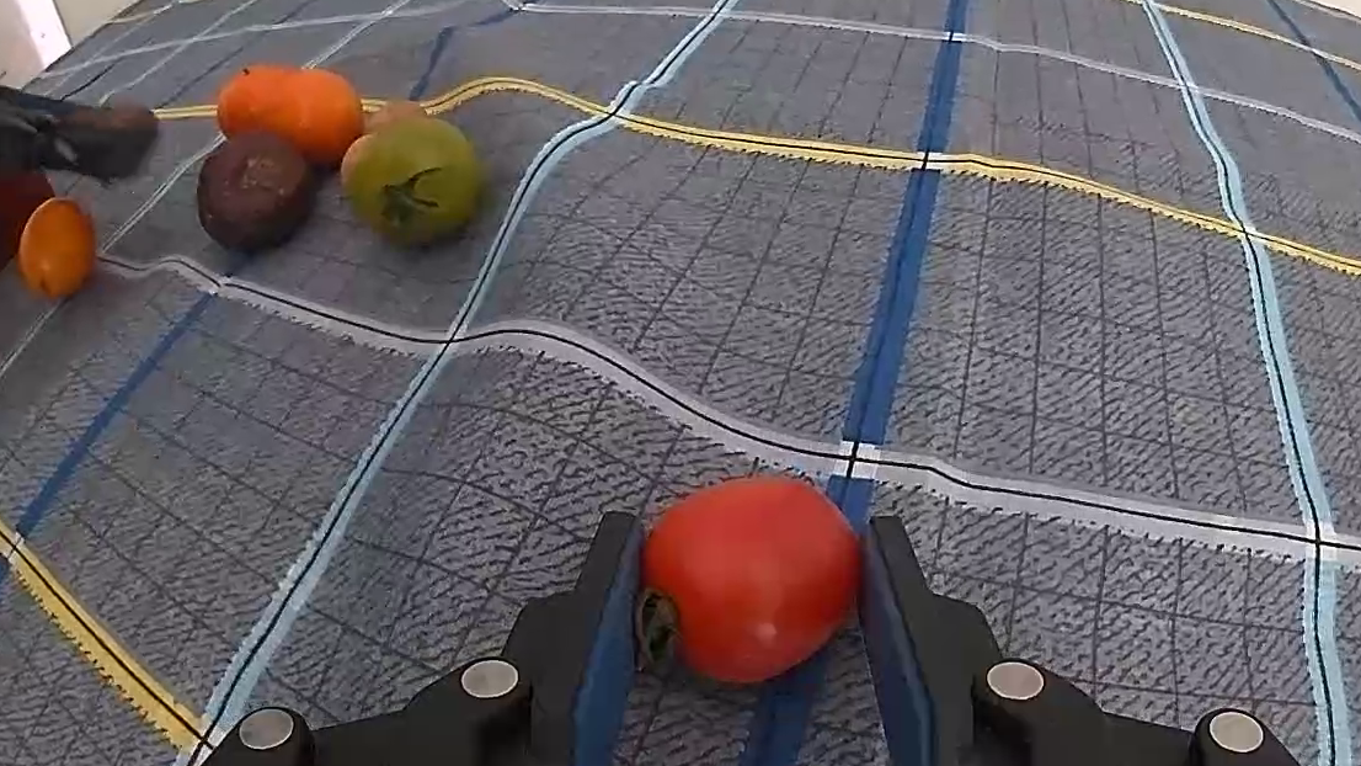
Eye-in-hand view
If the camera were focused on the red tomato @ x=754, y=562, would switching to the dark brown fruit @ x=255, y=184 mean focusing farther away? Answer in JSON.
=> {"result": "yes"}
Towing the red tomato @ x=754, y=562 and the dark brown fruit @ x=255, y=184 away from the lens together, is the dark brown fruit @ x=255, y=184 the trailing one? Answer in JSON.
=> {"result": "no"}
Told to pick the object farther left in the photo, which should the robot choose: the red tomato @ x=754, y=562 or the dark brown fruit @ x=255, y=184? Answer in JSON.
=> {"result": "the dark brown fruit"}
